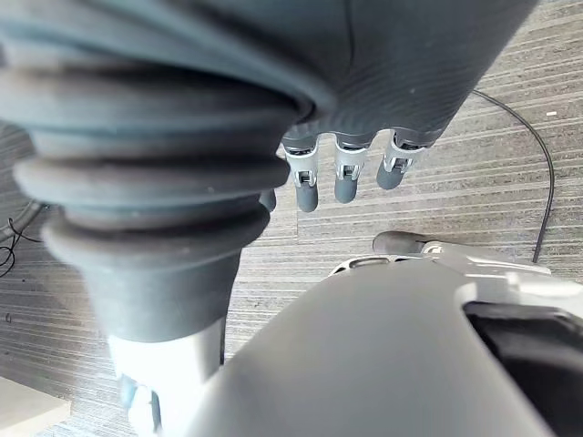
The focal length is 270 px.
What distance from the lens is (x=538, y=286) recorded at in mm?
199

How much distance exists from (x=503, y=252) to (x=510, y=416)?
0.575m

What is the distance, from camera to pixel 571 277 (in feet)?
1.573

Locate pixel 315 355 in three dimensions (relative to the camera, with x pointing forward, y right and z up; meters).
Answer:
(0.080, 0.009, -0.036)

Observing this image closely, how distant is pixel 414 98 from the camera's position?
0.278ft

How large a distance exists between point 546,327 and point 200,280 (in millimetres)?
94

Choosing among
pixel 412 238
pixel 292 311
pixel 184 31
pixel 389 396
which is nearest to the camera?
pixel 184 31

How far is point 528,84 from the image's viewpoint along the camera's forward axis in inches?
19.48

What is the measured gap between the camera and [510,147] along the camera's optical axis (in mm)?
514

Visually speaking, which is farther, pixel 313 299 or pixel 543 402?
pixel 313 299

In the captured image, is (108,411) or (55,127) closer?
(55,127)

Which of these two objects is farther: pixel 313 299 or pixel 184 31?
pixel 313 299

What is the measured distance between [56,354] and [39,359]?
0.119 metres

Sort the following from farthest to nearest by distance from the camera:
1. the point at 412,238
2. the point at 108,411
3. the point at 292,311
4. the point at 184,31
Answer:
the point at 108,411 → the point at 412,238 → the point at 292,311 → the point at 184,31

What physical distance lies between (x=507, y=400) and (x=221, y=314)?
0.079 meters

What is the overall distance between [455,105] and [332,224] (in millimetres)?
549

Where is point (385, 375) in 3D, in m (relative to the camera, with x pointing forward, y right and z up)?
(0.070, 0.026, -0.037)

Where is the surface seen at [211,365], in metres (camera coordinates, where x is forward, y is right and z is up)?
(0.078, -0.021, -0.039)

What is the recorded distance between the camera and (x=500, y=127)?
51.7cm

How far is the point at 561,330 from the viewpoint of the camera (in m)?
0.074

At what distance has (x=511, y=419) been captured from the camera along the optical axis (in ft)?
0.218

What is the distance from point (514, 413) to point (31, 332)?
4.882 feet

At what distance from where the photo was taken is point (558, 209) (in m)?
0.486
